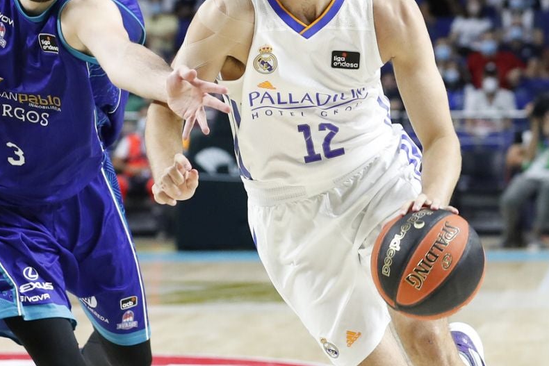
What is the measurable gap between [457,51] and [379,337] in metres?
15.9

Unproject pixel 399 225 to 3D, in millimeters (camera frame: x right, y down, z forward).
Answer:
(344, 116, 4504)

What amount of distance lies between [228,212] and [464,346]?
456 inches

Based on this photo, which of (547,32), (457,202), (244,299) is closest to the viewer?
(244,299)

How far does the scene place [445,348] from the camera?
4.53m

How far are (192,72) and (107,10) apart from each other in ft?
3.43

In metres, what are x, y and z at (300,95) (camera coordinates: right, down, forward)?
(0.08, -0.26, 4.86)

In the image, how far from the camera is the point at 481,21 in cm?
2110

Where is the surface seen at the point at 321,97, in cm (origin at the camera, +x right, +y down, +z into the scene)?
(14, -25, 487)

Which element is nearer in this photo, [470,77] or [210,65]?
[210,65]

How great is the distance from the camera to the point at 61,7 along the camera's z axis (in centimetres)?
490

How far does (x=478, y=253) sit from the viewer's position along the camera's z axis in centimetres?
451

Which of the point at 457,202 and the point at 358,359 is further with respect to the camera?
the point at 457,202

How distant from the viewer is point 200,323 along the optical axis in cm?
1093

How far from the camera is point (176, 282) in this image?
13.8m

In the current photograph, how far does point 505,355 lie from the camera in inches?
367

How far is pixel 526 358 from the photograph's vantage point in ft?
30.2

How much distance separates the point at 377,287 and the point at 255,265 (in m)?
11.2

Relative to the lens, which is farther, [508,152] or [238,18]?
[508,152]

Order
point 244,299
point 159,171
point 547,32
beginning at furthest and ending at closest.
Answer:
point 547,32 > point 244,299 > point 159,171

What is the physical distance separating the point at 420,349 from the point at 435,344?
4 centimetres

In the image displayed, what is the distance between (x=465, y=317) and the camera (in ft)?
36.9

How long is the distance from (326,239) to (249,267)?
10.5 meters
